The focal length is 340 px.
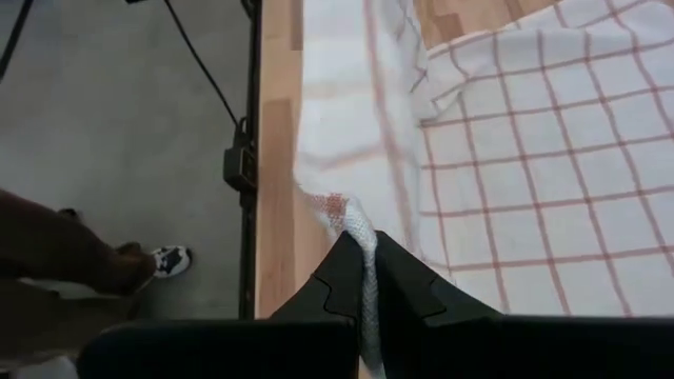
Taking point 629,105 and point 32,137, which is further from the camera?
point 32,137

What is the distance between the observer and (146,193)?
4.625 feet

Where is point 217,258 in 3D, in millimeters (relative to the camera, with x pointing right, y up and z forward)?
(-433, -245, 1243)

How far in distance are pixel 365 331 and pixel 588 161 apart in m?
0.431

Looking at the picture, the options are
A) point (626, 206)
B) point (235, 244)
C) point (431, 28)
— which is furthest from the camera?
point (235, 244)

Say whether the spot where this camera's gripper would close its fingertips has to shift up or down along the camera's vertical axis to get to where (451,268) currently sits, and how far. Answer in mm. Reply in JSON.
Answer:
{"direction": "down", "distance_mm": 69}

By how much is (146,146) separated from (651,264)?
1.665 m

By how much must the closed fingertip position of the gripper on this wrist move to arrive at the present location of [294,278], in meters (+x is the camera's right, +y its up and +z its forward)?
(-0.061, -0.087, 0.303)

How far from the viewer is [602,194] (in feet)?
1.257

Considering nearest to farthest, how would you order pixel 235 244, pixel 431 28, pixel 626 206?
1. pixel 626 206
2. pixel 431 28
3. pixel 235 244

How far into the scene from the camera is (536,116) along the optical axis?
0.433 metres

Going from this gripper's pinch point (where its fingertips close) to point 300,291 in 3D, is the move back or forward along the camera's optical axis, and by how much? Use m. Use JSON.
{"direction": "back", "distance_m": 0.042}

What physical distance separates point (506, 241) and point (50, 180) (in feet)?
6.224

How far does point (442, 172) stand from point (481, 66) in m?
0.173

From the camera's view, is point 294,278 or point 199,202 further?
point 199,202

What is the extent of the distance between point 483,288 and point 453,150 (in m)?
0.173

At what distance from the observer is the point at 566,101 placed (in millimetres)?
433

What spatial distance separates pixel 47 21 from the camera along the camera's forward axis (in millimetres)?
2030

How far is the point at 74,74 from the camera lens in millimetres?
1799

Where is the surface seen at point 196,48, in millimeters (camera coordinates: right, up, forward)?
(-697, 708, 1691)

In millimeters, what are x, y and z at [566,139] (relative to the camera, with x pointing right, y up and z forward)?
(281, 63, 414)

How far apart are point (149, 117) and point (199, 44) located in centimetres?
45.0

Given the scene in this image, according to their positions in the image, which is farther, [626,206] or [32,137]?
[32,137]

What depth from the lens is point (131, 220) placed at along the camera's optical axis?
1371mm

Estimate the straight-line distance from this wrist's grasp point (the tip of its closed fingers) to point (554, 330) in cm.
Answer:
7.6

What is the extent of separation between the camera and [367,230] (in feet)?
0.330

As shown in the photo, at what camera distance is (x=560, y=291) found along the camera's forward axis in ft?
1.164
